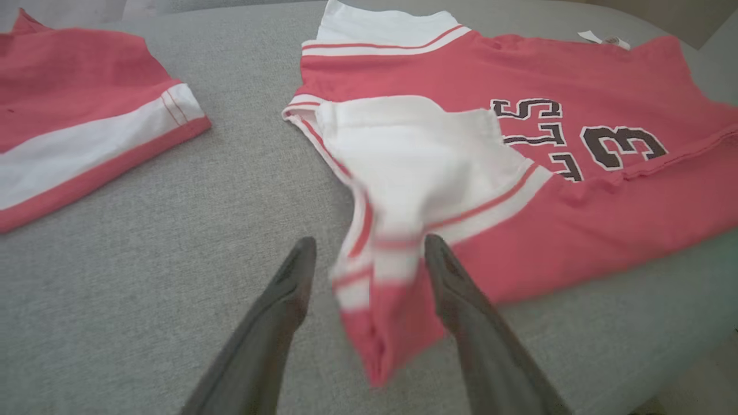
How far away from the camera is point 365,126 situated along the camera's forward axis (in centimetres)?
17.1

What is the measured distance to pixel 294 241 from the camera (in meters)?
0.151

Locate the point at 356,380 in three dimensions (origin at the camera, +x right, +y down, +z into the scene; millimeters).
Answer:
(-6, 74, 128)

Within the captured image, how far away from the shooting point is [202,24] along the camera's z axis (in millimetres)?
271

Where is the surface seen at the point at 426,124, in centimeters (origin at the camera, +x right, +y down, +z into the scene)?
(3.5, -5.9, 17.2)

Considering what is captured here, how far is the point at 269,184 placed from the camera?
16.6cm

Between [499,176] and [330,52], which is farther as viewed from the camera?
[330,52]

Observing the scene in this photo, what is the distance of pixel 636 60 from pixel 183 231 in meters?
0.470

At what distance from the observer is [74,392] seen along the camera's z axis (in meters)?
0.110

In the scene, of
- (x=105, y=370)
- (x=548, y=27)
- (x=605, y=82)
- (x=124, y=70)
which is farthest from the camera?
(x=548, y=27)

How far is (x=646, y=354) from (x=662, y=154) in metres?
0.161

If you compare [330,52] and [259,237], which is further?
[330,52]

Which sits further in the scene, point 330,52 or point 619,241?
point 330,52

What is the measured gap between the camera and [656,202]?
0.605ft

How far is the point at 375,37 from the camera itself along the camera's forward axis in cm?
25.1

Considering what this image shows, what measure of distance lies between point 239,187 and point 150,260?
0.189 feet

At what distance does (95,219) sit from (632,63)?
1.626ft

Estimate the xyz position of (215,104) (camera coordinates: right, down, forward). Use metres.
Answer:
(-0.108, -0.081, 0.195)

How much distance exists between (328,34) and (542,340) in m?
0.283

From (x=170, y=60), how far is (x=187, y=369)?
0.237 metres

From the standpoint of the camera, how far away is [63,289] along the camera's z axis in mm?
127

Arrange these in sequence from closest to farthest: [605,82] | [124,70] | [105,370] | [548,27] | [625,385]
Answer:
[105,370]
[625,385]
[124,70]
[605,82]
[548,27]

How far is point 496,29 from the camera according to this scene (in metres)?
0.306
